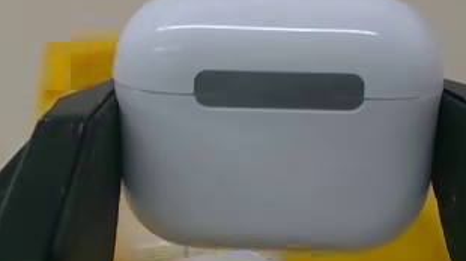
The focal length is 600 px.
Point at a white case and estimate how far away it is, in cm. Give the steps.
Location: (280, 107)
Opposite edges: (121, 115), (435, 121)
Apparent span = sqrt((435 - 121)^2 + (121 - 115)^2) = 314 px
True span ≈ 4.6 cm
Depth = focal length * true span / apparent span = 600 * 4.6 / 314 = 8.8 cm
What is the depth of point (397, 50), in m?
0.08
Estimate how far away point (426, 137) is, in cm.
8.7
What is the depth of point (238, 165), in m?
0.09
